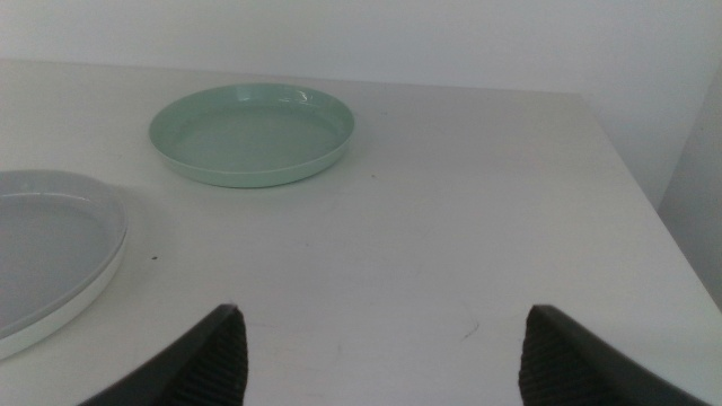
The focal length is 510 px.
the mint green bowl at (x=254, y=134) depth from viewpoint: 49 cm
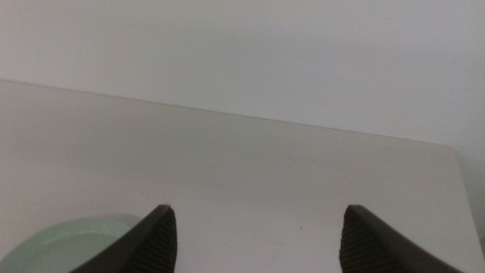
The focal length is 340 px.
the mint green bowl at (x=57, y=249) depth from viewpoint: 44 cm
